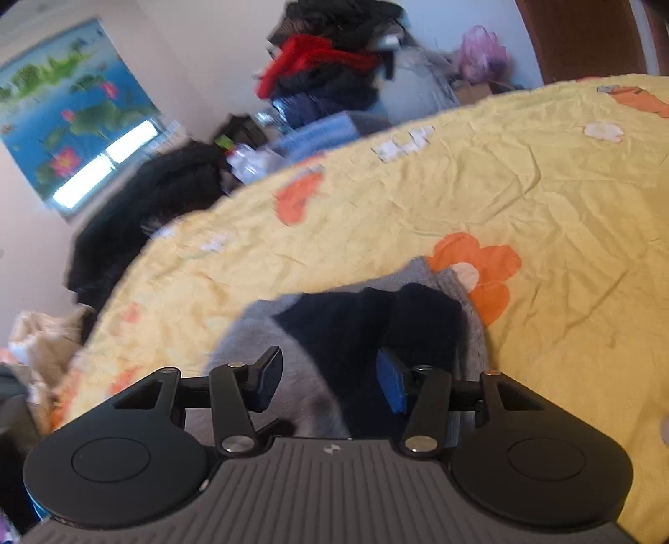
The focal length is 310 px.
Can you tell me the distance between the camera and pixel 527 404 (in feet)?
0.223

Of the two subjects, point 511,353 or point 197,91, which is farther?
point 197,91

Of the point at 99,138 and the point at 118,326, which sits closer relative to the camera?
the point at 118,326

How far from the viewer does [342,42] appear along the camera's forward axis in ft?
4.181

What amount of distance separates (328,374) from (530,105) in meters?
0.453

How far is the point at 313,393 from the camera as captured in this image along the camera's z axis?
16.9cm

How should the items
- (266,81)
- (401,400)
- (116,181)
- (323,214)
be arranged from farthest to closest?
(116,181) > (266,81) > (323,214) > (401,400)

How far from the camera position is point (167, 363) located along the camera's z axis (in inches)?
12.88

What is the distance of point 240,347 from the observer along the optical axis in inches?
8.52

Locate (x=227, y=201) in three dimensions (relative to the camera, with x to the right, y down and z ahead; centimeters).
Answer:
(-23.8, -18.0, 67.4)

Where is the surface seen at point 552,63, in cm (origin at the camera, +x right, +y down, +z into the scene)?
(136.0, -132.8, 118.6)

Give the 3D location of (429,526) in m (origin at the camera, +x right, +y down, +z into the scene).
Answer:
(0.015, 0.038, 0.035)

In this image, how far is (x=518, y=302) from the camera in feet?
0.564

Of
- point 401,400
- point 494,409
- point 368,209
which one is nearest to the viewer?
point 494,409

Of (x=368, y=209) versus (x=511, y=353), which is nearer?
(x=511, y=353)

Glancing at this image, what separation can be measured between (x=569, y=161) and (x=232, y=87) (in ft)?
8.784

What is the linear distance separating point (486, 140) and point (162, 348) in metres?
0.484

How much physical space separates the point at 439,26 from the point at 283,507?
2.212 metres

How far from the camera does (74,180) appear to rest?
1.499 m

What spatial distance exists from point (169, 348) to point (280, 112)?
1420mm

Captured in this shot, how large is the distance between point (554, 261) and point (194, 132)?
110.90 inches

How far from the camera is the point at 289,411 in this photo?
16.8 cm

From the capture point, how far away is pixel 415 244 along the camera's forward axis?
0.866 ft
